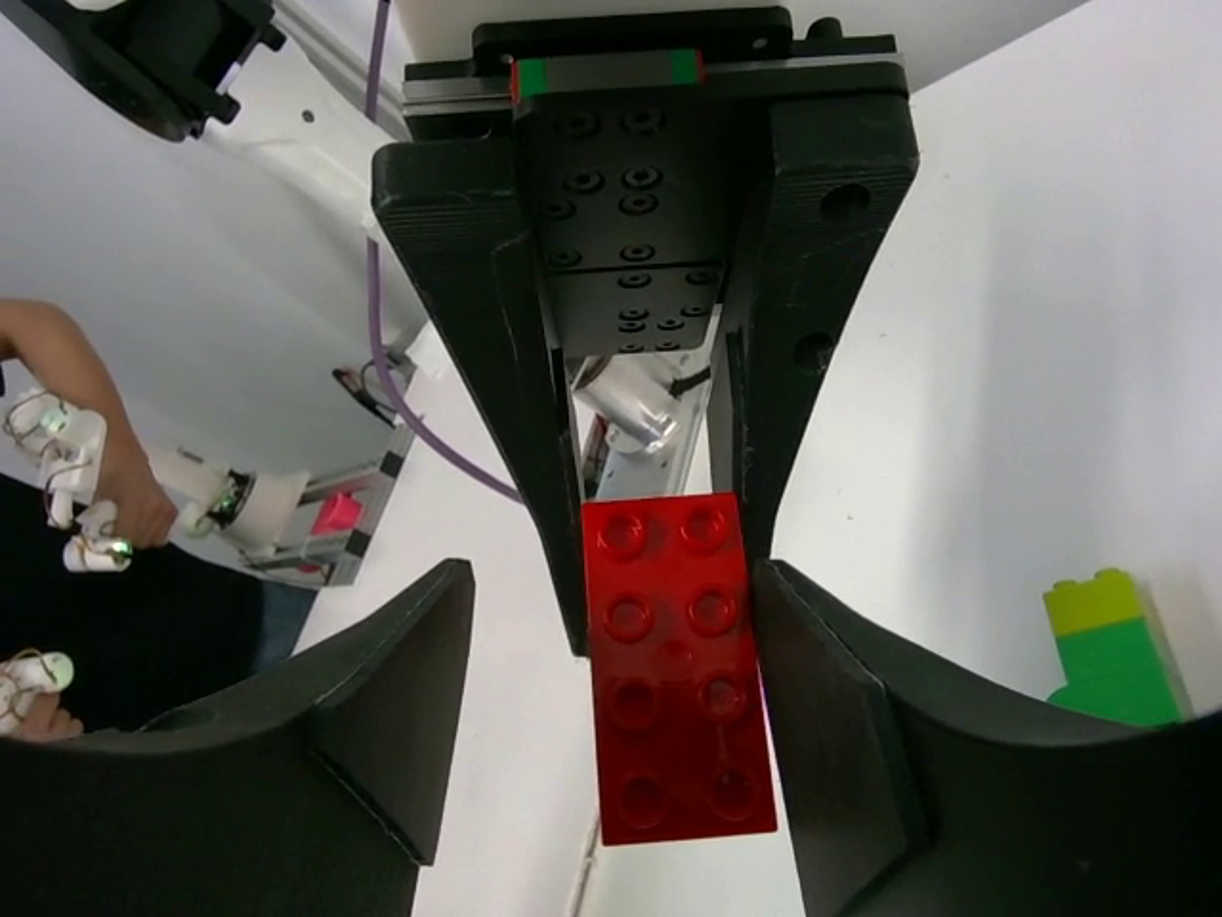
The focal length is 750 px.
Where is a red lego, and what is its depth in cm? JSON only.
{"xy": [684, 768], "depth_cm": 13.4}
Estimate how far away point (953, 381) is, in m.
0.42
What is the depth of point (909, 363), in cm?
44.7
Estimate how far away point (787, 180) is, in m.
0.11
